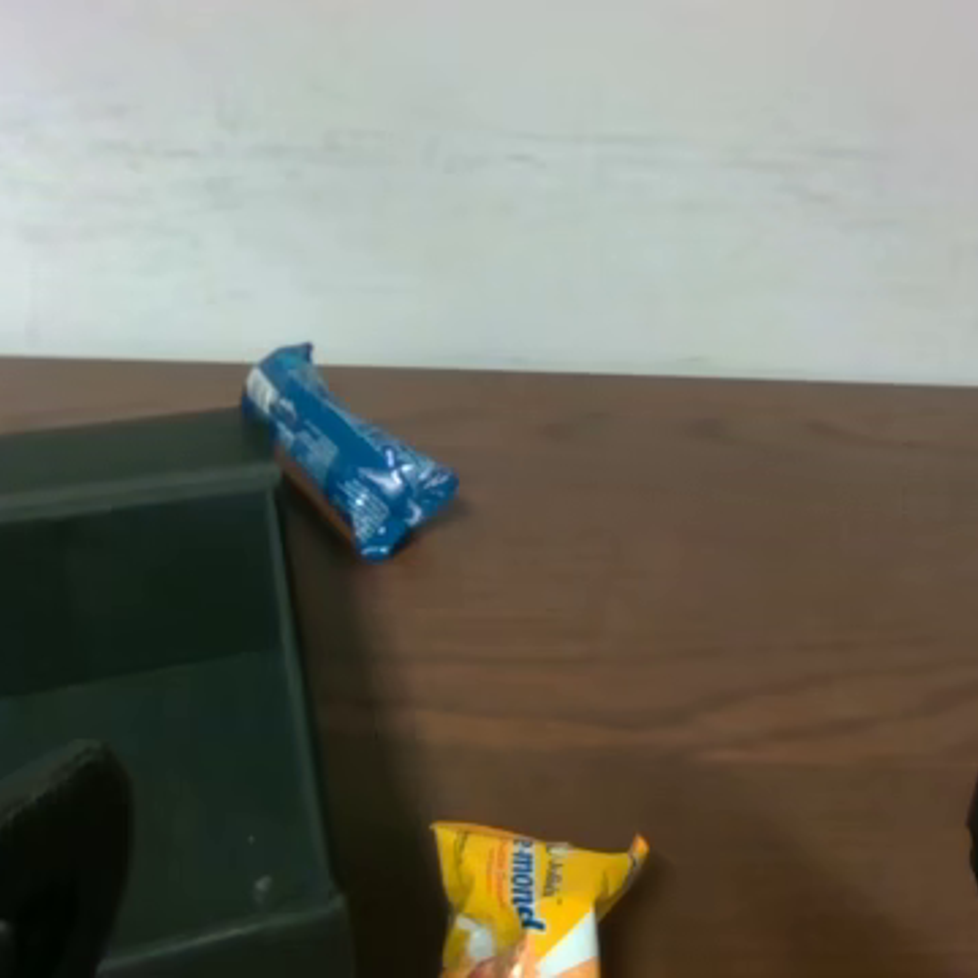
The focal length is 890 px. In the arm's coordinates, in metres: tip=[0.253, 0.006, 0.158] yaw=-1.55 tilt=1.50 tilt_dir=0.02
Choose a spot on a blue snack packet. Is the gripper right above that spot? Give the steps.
Blue snack packet: at (373, 479)
Going straight down, the gripper lands: below the picture
Error right in the picture ≈ -0.081 m
Error up in the picture ≈ 0.306 m
Picture right, in the arm's axes = (cos(yaw), sin(yaw)) = (cos(-1.55), sin(-1.55)) = (0.021, -1.000)
Picture up, in the arm's axes = (-sin(yaw), cos(yaw)) = (1.000, 0.021)
Move = error right × picture right + error up × picture up = -0.081 × (0.021, -1.000) + 0.306 × (1.000, 0.021) = (0.304, 0.087) m
Goal = tip + move = (0.253, 0.006) + (0.304, 0.087) = (0.557, 0.093) m
Distance to move = √(0.304² + 0.087²) = 0.316 m
Lined up (within 0.02 m)? 0.316 ≥ 0.02, so no
